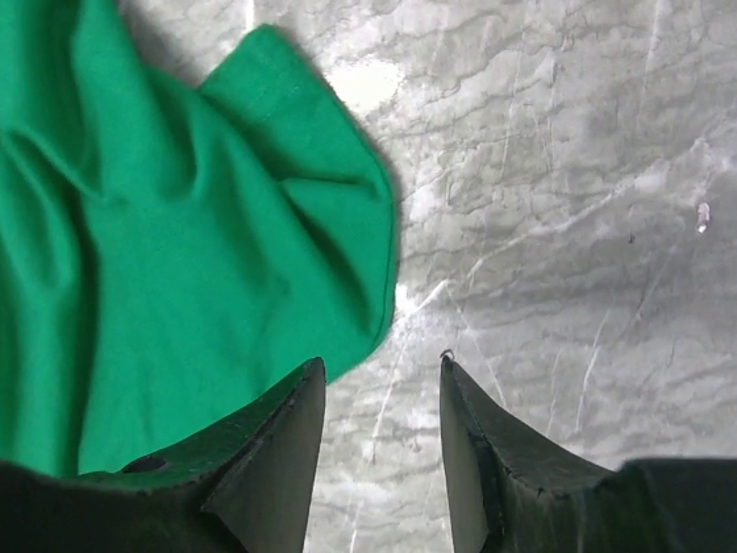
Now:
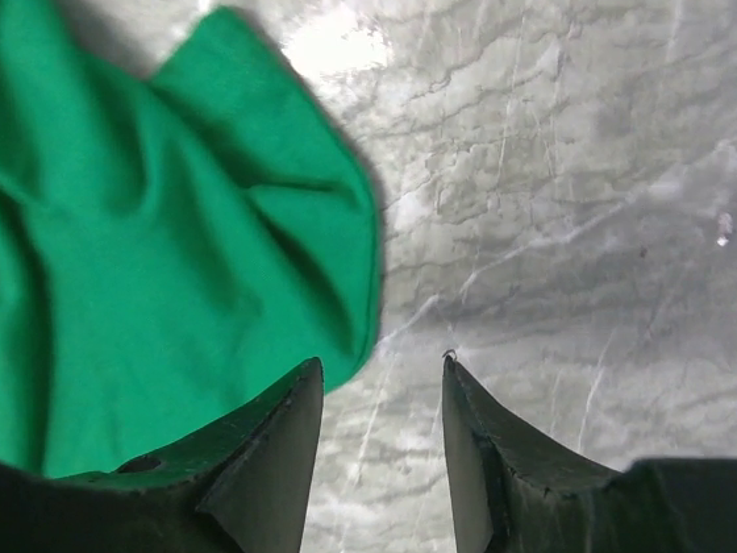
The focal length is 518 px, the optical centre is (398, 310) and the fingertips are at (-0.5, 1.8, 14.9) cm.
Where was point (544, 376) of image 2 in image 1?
[544, 356]
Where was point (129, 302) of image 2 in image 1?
[171, 284]
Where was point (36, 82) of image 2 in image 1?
[103, 86]
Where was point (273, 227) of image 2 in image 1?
[302, 215]
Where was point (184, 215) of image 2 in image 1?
[227, 201]
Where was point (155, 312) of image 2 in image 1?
[196, 290]
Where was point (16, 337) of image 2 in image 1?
[66, 319]
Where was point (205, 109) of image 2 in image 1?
[246, 113]
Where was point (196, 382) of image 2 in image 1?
[227, 359]
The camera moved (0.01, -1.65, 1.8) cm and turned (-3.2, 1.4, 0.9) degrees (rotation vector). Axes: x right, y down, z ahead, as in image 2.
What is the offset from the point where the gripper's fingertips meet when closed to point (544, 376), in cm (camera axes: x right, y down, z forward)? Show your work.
Same point in image 1: (544, 356)
Lens distortion: small
With the camera's turn undone = (544, 356) rotated by (3.2, -1.4, -0.9) degrees = (530, 325)
Disparity in y = 325 - 376 = -51 px
Pixels from centre = 325 - 310 = 15 px
Depth = (focal length * move down - pixels from centre * move ahead) / disparity = (518 * (-1.65) - 15 * 1.8) / (-51) = (-854.7 - 27) / (-51) = -881.7 / (-51) = 17.3 cm
Right of the camera = (x - centre x) * depth / focal length = (544 - 398) * 17.3 / 518 = 4.9 cm
Down from the camera = (y - centre y) * depth / focal length = (376 - 310) * 17.3 / 518 = 2.2 cm
From the fingertips = (right, down, depth) - fingertips = (4.9, 2.2, 17.3) - (-0.5, 1.8, 14.9) = (5.4, 0.4, 2.4) cm
Is that point where the fingertips would close? no
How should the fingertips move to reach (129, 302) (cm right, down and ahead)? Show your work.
Same point in image 1: (171, 284)
Lens distortion: small
With the camera's turn undone = (171, 284) rotated by (3.2, -1.4, -0.9) degrees = (154, 258)
Disparity in y = 258 - 302 = -44 px
Pixels from centre = 258 - 310 = -52 px
Depth = (focal length * move down - pixels from centre * move ahead) / disparity = (518 * (-1.65) - (-52) * 1.8) / (-44) = (-854.7 - (-93.6)) / (-44) = -761.1 / (-44) = 17.3 cm
Right of the camera = (x - centre x) * depth / focal length = (129 - 398) * 17.3 / 518 = -9.0 cm
Down from the camera = (y - centre y) * depth / focal length = (302 - 310) * 17.3 / 518 = -0.3 cm
From the fingertips = (right, down, depth) - fingertips = (-9.0, -0.3, 17.3) - (-0.5, 1.8, 14.9) = (-8.5, -2.1, 2.4) cm
Is that point where the fingertips would close? no
